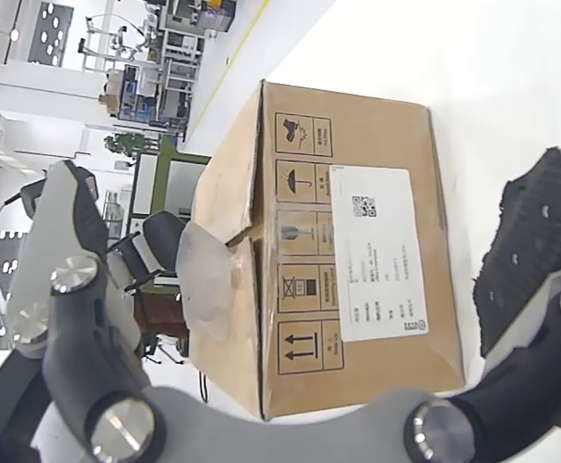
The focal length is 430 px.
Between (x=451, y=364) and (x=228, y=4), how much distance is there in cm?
432.0

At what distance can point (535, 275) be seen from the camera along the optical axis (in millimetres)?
78

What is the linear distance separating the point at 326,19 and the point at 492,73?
35.9 centimetres

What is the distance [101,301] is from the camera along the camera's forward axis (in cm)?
8.6

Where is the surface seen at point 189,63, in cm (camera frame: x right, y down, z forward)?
(-120.1, -214.2, 524.5)

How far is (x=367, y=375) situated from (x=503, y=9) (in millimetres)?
295

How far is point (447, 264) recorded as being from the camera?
35.5cm

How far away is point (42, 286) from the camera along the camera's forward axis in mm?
90

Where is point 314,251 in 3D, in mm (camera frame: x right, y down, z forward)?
(25, 14, 322)

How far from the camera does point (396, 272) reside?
0.339 m

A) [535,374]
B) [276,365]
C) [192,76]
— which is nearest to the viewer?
[535,374]

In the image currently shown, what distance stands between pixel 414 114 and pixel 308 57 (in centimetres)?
35.4

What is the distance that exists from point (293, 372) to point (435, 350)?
115mm

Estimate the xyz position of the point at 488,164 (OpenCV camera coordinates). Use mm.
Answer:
(158, -49, 308)

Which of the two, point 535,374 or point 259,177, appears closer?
point 535,374

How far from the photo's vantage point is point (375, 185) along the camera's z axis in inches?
13.32

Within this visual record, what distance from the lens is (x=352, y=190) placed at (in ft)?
1.091

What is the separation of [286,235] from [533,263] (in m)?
0.240

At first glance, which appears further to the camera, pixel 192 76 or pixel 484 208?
pixel 192 76

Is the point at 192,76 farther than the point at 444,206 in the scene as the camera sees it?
Yes

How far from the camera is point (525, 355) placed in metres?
0.067

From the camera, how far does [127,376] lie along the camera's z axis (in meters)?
0.078

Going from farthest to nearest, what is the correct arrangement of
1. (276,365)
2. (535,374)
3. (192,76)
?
(192,76) > (276,365) > (535,374)
